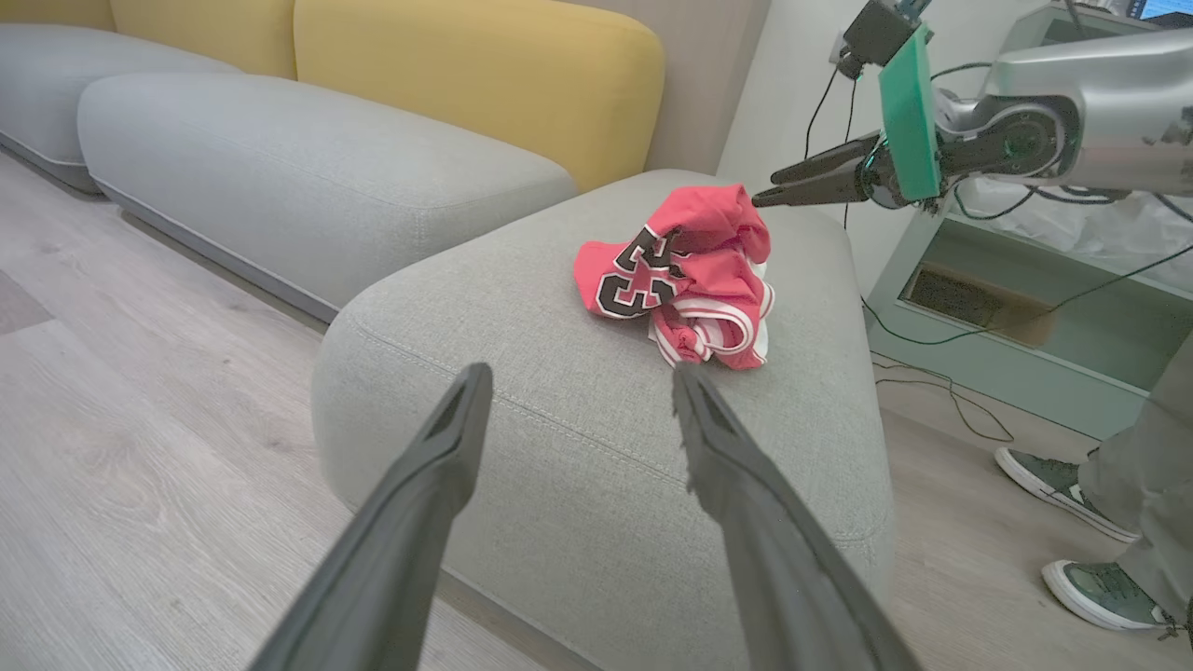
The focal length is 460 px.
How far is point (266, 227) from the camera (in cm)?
83.5
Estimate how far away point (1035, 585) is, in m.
0.72
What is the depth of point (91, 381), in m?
0.71
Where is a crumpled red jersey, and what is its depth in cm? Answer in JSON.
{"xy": [680, 274], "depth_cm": 39.9}
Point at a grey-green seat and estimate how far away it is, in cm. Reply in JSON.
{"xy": [560, 438], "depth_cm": 36.1}
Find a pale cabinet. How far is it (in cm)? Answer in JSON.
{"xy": [994, 368], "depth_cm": 121.3}
